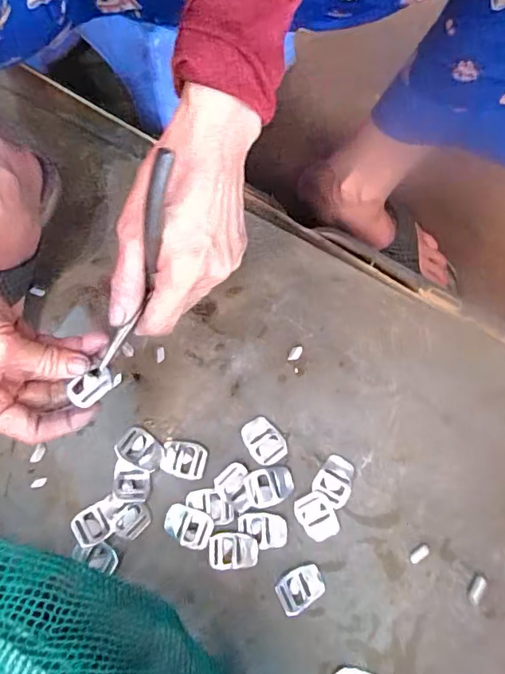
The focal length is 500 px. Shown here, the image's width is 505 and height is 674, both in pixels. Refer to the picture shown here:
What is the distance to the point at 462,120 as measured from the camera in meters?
0.405

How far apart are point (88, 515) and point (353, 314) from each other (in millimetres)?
282

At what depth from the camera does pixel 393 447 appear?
42.7 centimetres

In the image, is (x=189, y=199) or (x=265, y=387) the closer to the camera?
(x=189, y=199)

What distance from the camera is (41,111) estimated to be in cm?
49.2

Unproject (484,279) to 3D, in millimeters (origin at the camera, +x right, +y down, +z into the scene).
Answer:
(286, -71, 617)

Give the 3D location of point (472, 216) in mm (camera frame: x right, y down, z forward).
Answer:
(279, -153, 635)

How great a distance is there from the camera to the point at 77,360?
0.315 m

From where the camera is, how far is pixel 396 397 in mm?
435

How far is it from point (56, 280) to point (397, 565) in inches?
15.10

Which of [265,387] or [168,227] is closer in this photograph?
[168,227]

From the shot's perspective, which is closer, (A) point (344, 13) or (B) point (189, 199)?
(B) point (189, 199)

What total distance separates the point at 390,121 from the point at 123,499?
1.301ft

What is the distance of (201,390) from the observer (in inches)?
17.02

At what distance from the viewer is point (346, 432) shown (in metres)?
0.428

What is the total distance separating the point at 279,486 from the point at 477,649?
19.8 cm

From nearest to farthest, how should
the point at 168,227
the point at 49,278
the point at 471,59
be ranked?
the point at 168,227, the point at 471,59, the point at 49,278

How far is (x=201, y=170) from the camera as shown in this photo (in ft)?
0.881

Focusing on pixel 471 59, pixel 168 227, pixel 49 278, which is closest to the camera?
pixel 168 227

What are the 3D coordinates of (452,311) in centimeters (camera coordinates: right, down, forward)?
(18.4, -2.3, 46.1)

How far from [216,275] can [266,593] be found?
27.0 centimetres

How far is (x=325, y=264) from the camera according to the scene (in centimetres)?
45.8

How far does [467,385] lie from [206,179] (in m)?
0.305
